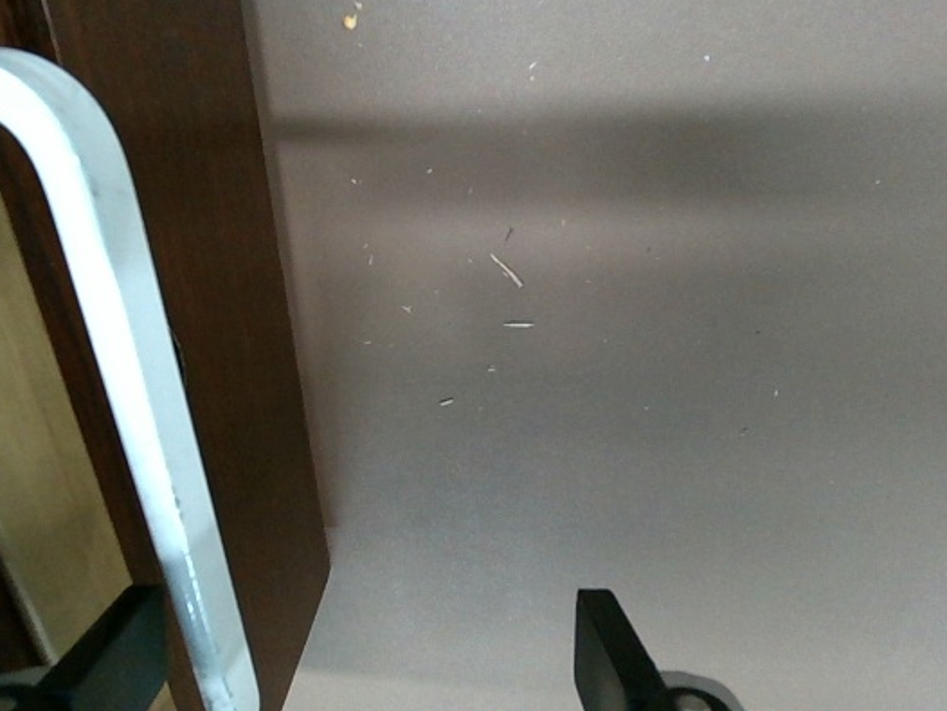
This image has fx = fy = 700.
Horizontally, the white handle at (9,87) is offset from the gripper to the left.
